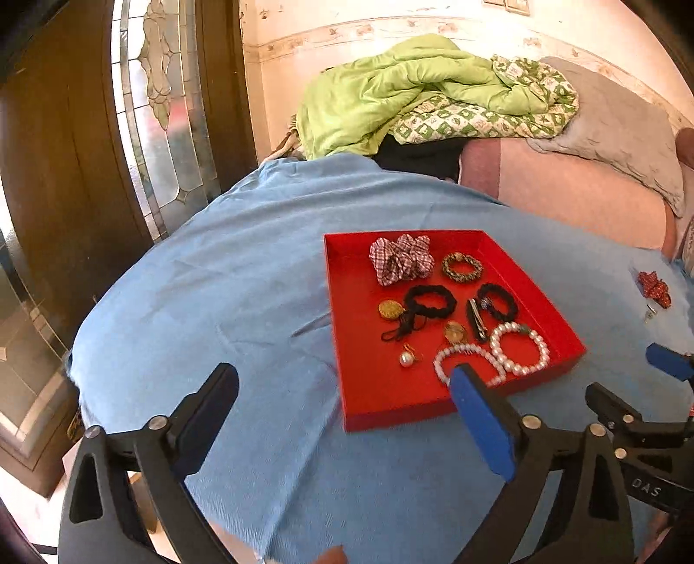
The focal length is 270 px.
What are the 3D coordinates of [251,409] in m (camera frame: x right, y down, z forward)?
(-0.075, 0.097, 0.190)

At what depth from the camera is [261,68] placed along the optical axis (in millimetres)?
841

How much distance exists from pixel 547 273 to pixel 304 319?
35.9cm

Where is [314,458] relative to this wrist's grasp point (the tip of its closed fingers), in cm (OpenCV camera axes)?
(-2.1, 8.4, 2.8)

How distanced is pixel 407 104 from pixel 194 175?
0.781m

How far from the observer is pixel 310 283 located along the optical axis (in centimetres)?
31.0

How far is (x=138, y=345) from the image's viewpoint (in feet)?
0.776

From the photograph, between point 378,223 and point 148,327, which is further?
point 378,223

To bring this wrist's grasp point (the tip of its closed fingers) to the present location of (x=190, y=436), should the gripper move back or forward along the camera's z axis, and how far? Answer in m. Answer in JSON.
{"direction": "back", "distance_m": 0.068}

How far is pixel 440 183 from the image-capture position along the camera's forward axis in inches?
22.15

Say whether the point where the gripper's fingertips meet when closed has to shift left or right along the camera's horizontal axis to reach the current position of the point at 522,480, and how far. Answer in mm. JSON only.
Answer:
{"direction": "right", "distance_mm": 43}

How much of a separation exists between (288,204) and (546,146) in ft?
2.127

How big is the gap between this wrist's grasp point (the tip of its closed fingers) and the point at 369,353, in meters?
0.104

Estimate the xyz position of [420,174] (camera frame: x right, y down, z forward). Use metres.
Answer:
(0.197, -0.297, 0.625)

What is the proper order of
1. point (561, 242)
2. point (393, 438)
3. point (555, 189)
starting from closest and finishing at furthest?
point (393, 438)
point (561, 242)
point (555, 189)

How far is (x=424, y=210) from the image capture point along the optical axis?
475mm

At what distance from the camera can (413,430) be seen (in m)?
0.171

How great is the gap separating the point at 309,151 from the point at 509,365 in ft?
2.357

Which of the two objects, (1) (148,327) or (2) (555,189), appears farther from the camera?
(2) (555,189)

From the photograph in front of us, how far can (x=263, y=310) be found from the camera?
0.276 meters

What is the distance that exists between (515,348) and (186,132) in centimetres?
108.9

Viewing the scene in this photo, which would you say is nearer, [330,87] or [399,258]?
[399,258]

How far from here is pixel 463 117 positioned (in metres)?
0.518

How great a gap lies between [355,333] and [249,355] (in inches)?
4.02

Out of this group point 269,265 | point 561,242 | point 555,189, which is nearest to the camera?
point 269,265

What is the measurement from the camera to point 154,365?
0.218 m

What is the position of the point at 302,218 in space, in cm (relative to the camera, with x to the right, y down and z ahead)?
(-6.9, -11.7, 42.5)
